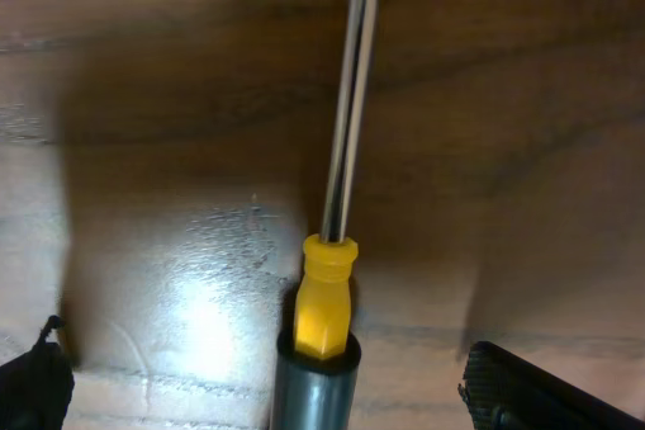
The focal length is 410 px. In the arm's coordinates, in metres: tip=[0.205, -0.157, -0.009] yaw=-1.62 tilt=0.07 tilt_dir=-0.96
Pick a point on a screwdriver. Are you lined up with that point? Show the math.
Screwdriver: at (319, 348)
Going straight down, the gripper lands at: (262, 377)
Error right in the picture ≈ 0.011 m
Error up in the picture ≈ 0.015 m
Picture right, in the arm's axes = (cos(yaw), sin(yaw)) = (cos(-1.62), sin(-1.62)) = (-0.049, -0.999)
Picture up, in the arm's axes = (-sin(yaw), cos(yaw)) = (0.999, -0.049)
Move = error right * picture right + error up * picture up = 0.011 * (-0.049, -0.999) + 0.015 * (0.999, -0.049) = (0.014, -0.012) m
New position = tip + move = (0.205, -0.157) + (0.014, -0.012) = (0.219, -0.169) m
Length of the move = sqrt(0.014^2 + (-0.012)^2) = 0.018 m
Lined up (within 0.02 m)? 0.018 < 0.02, so yes
